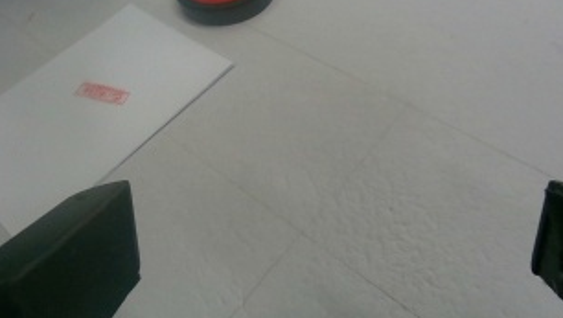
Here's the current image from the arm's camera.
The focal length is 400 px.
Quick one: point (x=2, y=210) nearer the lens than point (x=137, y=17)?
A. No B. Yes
B.
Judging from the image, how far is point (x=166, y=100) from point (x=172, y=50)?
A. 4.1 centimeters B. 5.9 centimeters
A.
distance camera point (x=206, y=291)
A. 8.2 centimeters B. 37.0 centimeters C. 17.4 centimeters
C.
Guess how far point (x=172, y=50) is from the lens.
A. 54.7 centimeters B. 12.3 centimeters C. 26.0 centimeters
C.
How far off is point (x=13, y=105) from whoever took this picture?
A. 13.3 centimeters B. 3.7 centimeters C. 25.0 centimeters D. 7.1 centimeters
C.
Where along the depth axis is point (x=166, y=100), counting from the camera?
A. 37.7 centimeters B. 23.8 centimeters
B.
